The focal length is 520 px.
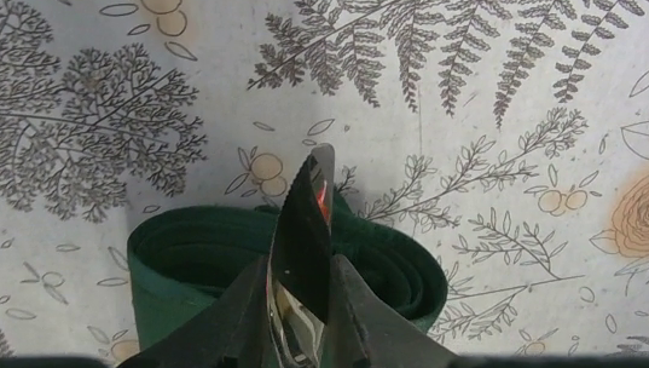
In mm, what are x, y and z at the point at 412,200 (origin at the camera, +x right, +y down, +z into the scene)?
(31, 6, 186)

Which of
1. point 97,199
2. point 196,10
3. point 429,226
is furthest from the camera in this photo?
point 429,226

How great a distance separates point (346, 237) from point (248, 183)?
0.121ft

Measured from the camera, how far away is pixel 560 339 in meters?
0.23

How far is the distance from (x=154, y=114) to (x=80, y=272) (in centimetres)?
6.6

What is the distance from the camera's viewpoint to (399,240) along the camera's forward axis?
0.545 ft

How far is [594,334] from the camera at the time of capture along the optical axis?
0.23m

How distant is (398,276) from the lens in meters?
0.16

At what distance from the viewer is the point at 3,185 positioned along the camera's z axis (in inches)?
6.28

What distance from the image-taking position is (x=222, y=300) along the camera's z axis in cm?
10.5

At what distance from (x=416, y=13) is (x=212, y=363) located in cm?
12.0

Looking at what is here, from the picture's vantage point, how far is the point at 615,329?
0.23 m

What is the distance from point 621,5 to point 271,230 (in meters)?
0.13

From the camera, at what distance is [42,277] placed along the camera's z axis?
177 mm

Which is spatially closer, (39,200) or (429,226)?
(39,200)

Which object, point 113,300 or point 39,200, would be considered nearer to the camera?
point 39,200

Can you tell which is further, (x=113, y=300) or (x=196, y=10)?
(x=113, y=300)

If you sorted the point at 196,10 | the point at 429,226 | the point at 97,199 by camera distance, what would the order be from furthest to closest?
the point at 429,226 > the point at 97,199 > the point at 196,10

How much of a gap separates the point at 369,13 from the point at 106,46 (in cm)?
7.5

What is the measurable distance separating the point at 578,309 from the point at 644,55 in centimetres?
10.8

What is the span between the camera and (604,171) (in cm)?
19.2

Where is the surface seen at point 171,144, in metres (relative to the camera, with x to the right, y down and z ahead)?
(-0.048, -0.012, 0.162)

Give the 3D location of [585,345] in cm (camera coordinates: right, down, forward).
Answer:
(11.7, 7.2, 23.5)
